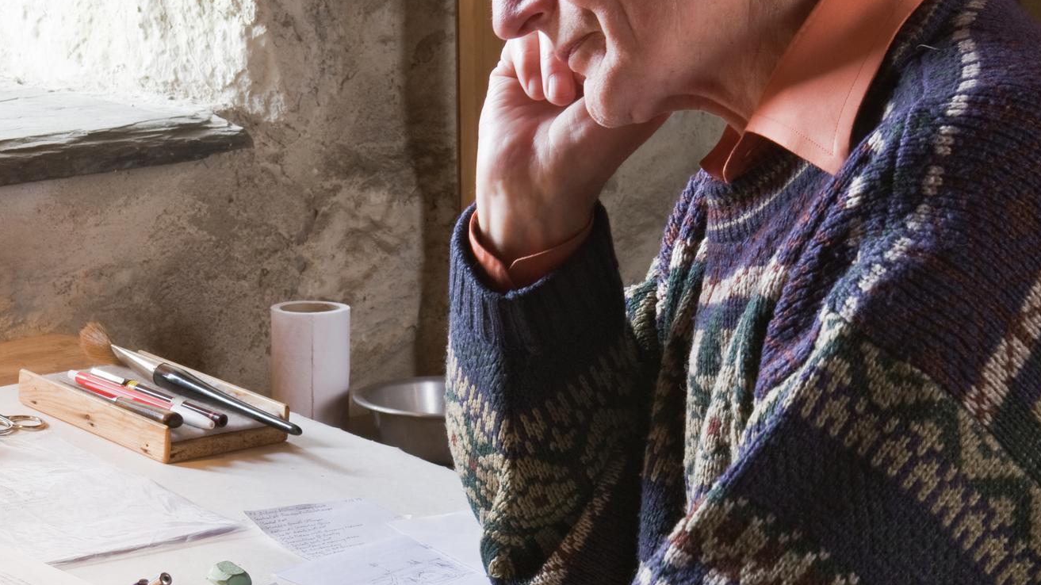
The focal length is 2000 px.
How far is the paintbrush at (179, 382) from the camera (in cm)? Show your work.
Edge pixels: (79, 335), (300, 428)
Real size parallel to the image plane ≈ 22.5 cm
Apparent size = √((300 − 79)² + (428 − 335)²) = 240 px
Depth = focal length × real size ÷ apparent size = 2000 × 22.5 ÷ 240 = 187.5 cm
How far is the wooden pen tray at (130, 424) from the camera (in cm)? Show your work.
Edge pixels: (19, 371), (290, 443)
Real size parallel to the image plane ≈ 24.6 cm
Apparent size = √((290 − 19)² + (443 − 371)²) = 280 px
Depth = focal length × real size ÷ apparent size = 2000 × 24.6 ÷ 280 = 175.7 cm
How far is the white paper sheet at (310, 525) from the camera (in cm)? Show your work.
Edge pixels: (257, 528), (393, 514)
Real size parallel to the image plane ≈ 10.6 cm
Apparent size = √((393 − 257)² + (528 − 514)²) = 137 px
Depth = focal length × real size ÷ apparent size = 2000 × 10.6 ÷ 137 = 154.7 cm
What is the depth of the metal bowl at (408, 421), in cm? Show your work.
Edge pixels: (351, 415), (445, 415)
Real size parallel to the image plane ≈ 9.9 cm
Apparent size = 445 − 351 = 94 px
Depth = focal length × real size ÷ apparent size = 2000 × 9.9 ÷ 94 = 210.6 cm
